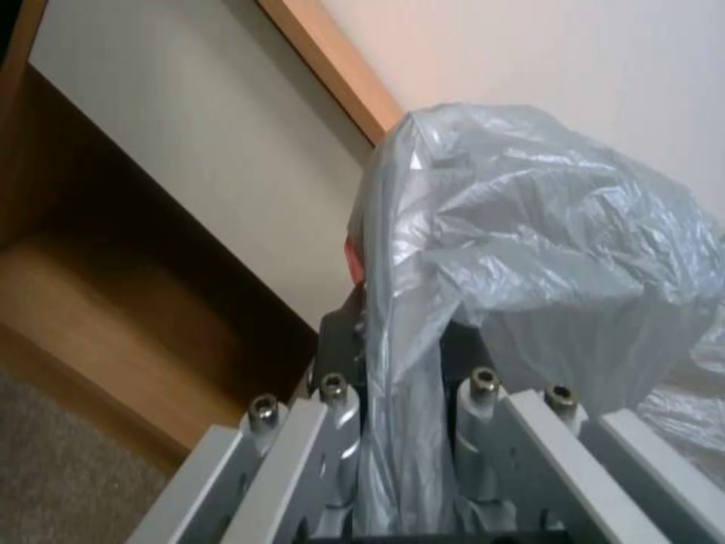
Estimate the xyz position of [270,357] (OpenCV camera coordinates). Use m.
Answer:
(-0.169, 0.110, 0.678)

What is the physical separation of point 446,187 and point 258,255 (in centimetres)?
25.9

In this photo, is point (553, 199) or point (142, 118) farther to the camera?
point (142, 118)

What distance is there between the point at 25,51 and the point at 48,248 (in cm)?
26.3

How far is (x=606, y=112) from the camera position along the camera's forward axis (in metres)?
0.465

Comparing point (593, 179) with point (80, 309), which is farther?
point (80, 309)

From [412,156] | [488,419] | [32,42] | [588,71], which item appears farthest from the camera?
[588,71]

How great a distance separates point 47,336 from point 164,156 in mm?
258

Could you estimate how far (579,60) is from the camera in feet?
1.446

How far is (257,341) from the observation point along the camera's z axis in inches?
26.53

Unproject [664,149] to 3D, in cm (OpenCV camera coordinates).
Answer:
(40.5, -13.1, 48.4)

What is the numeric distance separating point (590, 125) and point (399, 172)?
0.456 m

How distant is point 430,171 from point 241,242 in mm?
260

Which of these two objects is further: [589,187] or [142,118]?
[142,118]

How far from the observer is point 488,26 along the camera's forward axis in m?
0.441

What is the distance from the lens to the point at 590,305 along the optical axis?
0.149m

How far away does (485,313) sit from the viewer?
0.134m

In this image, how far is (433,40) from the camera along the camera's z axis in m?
0.471

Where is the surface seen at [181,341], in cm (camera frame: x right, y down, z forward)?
(-27.6, 7.2, 55.8)

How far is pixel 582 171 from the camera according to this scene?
15.6 cm

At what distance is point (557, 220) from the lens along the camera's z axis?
15.6cm

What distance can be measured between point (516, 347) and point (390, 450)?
73mm

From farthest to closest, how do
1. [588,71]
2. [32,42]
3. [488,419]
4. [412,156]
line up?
1. [588,71]
2. [32,42]
3. [412,156]
4. [488,419]
